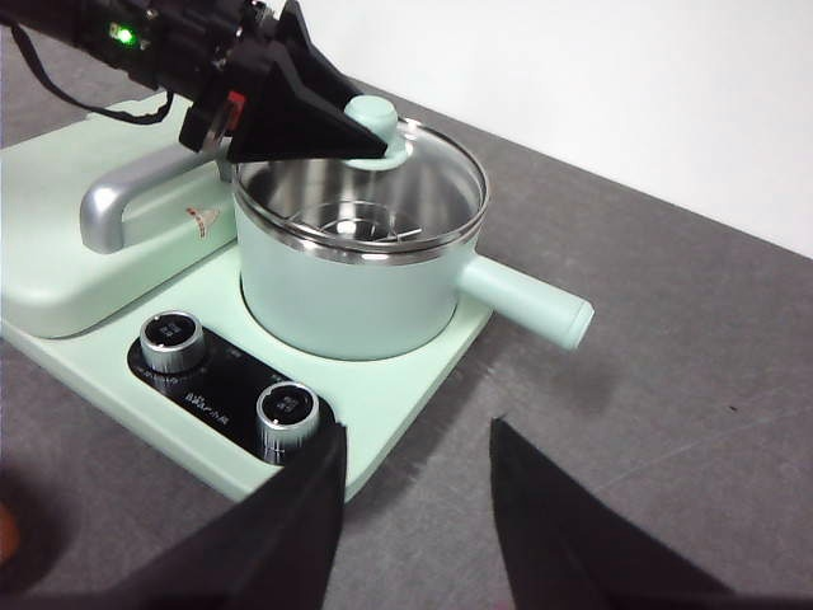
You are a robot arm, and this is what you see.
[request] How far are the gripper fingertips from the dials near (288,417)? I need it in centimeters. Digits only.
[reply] 19.4
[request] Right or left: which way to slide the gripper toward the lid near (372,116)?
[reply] left
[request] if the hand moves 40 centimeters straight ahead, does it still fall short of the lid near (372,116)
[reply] No.
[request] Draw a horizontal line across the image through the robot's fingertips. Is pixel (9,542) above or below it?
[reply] Below.
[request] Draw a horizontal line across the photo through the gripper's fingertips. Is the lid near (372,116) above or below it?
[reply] Above.
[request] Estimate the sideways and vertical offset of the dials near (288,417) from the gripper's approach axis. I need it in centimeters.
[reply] left 6.8, down 9.4
